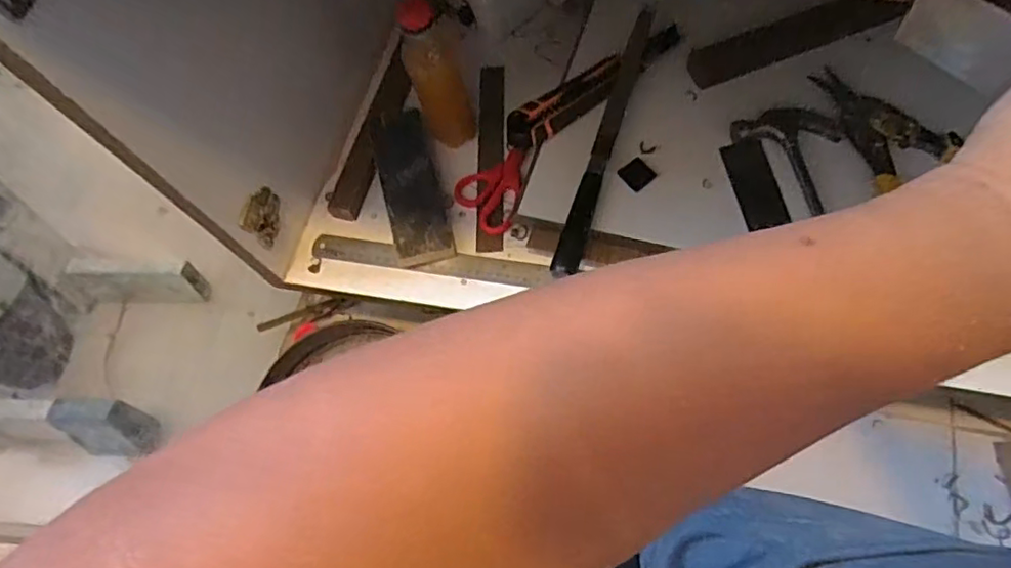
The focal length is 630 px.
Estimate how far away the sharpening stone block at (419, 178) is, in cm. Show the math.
Edge pixels: (395, 112), (431, 262)
Actual size ≈ 16.7 cm
Apparent size = √((431 − 395)² + (262 − 112)²) = 154 px
Distance from the camera = focal length × actual size ÷ apparent size = 630 × 16.7 ÷ 154 = 68.3 cm
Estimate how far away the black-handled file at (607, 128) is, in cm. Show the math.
Edge pixels: (646, 6), (562, 277)
Actual size ≈ 28.2 cm
Apparent size = √((646 − 562)² + (277 − 6)²) = 284 px
Distance from the camera = focal length × actual size ÷ apparent size = 630 × 28.2 ÷ 284 = 62.6 cm
